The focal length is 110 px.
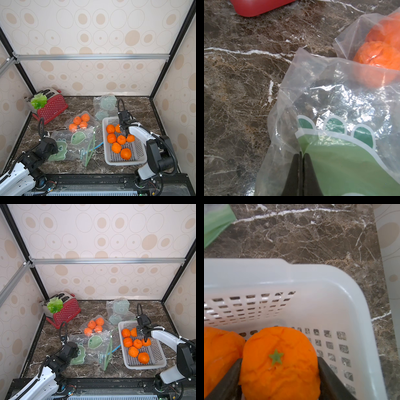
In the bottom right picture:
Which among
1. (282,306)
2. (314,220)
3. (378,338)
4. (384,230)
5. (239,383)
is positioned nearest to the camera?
(239,383)

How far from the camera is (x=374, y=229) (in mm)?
300

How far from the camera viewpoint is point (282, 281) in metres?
0.073

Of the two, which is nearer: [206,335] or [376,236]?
[206,335]

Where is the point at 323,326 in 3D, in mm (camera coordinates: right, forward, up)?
(20, 115, -22)

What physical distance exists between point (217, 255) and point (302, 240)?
14.3 cm

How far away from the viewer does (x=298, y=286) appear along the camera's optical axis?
0.081m

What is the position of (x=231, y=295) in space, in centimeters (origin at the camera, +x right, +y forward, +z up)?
(-4.6, 6.5, 0.4)

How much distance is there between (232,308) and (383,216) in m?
0.449

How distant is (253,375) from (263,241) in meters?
0.175

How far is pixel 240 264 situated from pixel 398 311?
1.323 ft

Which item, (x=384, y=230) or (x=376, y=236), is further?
(x=384, y=230)

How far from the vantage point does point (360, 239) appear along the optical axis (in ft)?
0.898

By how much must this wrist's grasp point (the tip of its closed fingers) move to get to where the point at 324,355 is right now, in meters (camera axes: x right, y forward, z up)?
(0.041, 0.028, -0.002)

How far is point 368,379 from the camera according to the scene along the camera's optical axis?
0.094 meters

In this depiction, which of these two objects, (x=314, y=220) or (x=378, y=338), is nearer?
(x=314, y=220)

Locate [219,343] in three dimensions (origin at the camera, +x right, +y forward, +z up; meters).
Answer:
(-0.066, 0.076, -0.031)

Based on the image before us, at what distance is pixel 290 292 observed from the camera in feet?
0.298

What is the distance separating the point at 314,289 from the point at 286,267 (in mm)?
30

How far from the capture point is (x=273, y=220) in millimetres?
182

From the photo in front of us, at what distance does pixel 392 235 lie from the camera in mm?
341

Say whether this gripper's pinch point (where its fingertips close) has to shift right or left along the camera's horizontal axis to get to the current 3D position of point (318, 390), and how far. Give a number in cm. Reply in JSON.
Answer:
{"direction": "right", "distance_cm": 2.8}

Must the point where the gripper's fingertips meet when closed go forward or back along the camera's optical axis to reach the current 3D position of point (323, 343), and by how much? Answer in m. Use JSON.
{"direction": "forward", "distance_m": 0.026}

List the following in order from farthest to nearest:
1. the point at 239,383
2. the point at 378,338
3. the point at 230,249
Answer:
the point at 378,338 → the point at 230,249 → the point at 239,383

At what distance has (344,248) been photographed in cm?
24.9

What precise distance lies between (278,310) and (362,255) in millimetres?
237

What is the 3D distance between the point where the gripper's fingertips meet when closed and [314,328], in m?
0.050
